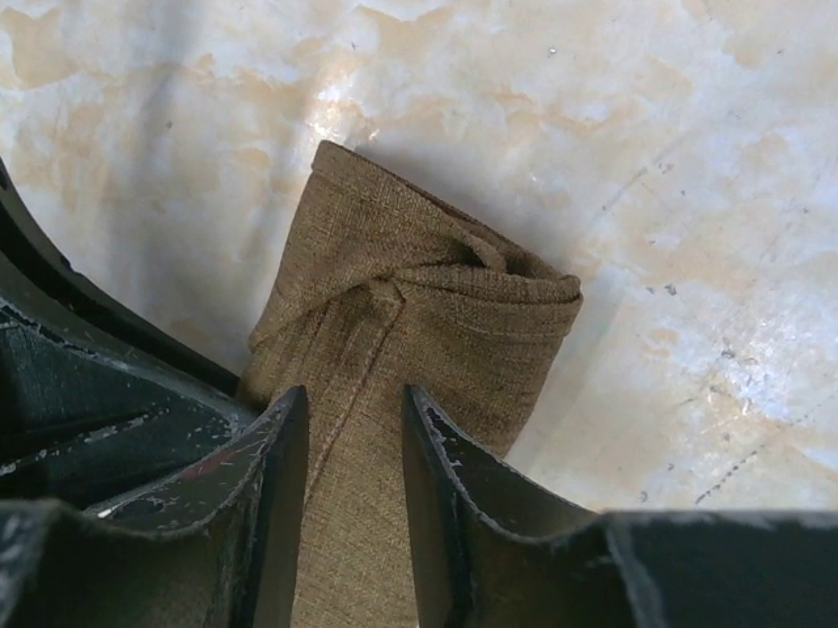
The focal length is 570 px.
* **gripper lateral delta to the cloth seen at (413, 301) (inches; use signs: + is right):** +0.6
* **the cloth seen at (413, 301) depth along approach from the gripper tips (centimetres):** 2.2
